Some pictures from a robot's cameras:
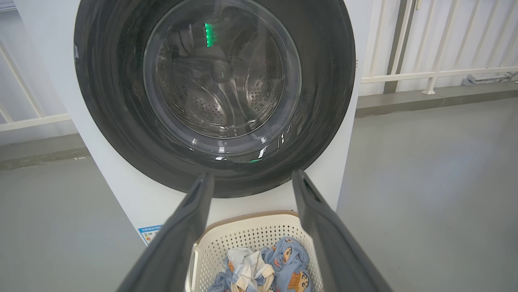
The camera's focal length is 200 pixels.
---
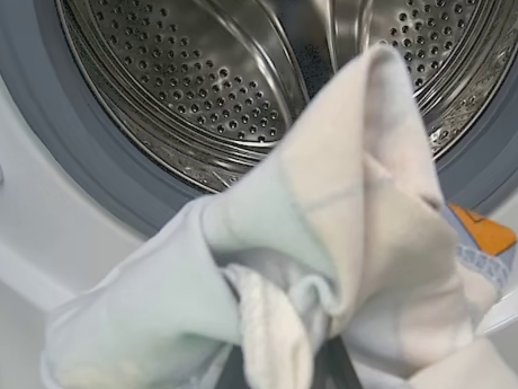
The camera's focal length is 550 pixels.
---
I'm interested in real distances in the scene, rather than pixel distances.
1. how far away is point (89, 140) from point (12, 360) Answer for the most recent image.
16.5 cm
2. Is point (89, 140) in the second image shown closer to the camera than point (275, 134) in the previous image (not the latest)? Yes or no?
yes
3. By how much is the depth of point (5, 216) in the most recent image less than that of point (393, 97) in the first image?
115.1 cm
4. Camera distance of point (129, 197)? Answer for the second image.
33.3 cm
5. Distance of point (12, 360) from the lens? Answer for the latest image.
37.1 cm
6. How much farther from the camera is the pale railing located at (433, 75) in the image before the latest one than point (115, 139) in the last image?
106.0 cm
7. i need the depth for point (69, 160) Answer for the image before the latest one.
112.3 cm
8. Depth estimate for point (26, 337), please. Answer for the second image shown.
36.0 cm
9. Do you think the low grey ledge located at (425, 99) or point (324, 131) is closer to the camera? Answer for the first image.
point (324, 131)
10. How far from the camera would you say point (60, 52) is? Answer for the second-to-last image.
29.4 cm
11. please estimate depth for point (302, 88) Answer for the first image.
39.3 cm
